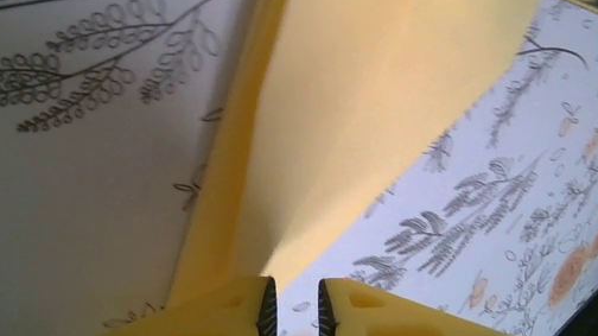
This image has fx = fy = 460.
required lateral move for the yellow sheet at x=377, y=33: right
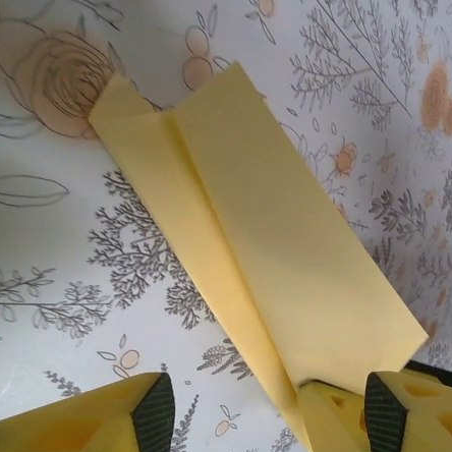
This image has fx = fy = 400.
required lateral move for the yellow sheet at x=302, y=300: right
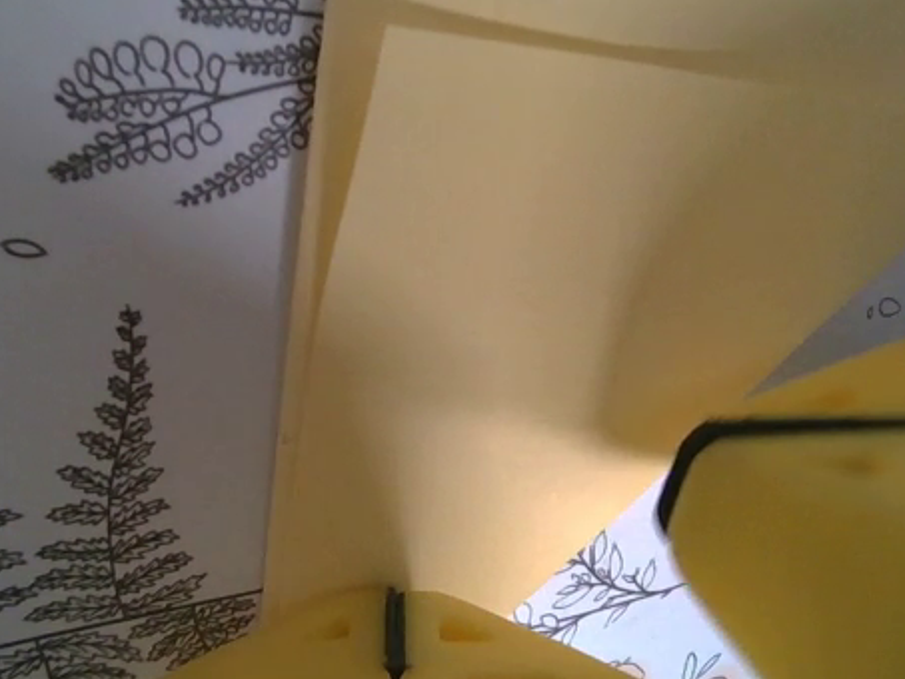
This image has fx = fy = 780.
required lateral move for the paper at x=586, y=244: right
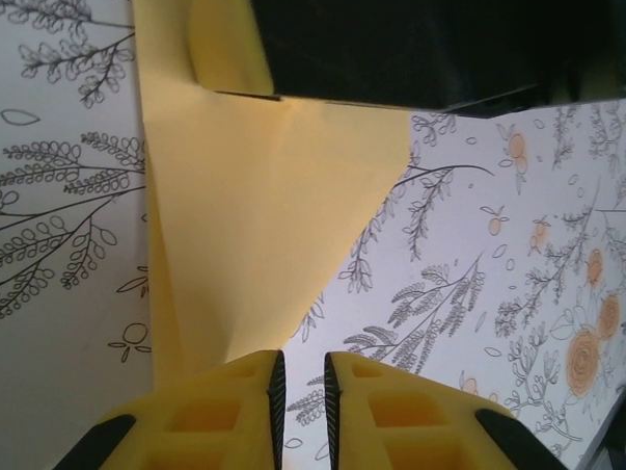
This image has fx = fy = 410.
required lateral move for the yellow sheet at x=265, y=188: left
